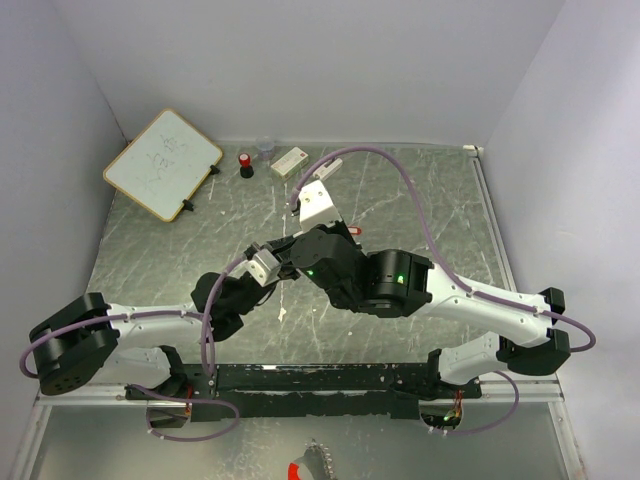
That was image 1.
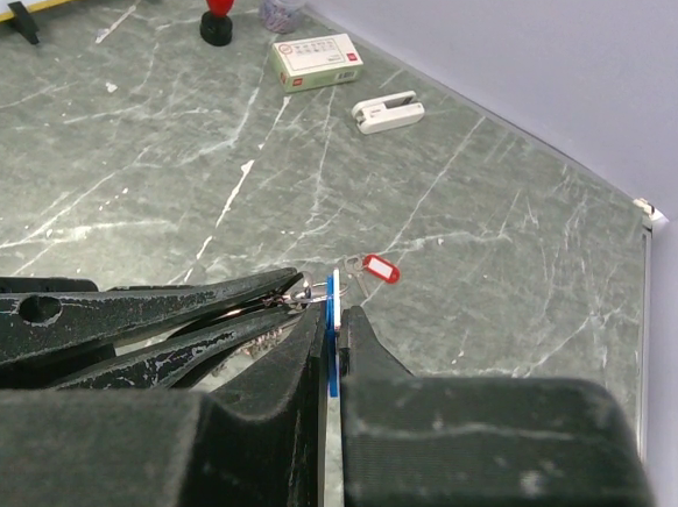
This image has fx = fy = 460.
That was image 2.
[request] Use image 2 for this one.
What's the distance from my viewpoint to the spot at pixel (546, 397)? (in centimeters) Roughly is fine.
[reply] about 3 centimeters
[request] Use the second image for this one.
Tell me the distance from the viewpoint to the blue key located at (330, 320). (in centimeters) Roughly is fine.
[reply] about 13 centimeters
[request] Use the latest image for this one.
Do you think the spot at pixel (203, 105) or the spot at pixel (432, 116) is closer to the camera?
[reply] the spot at pixel (203, 105)
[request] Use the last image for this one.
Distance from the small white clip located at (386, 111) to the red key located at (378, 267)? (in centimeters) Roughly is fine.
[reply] about 22 centimeters
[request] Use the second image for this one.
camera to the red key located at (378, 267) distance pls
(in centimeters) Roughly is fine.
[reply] about 55 centimeters
